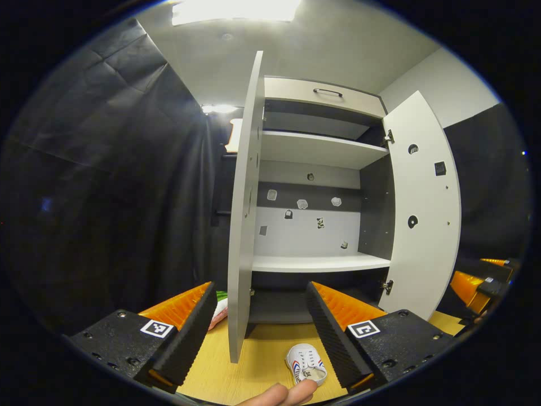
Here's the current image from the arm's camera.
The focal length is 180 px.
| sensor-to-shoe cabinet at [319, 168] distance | 81 cm |
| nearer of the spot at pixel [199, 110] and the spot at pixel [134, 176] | the spot at pixel [134, 176] |
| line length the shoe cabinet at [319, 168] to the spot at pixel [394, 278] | 62 cm |
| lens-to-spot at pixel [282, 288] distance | 67 cm |
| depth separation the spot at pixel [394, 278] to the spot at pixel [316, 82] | 13 cm |
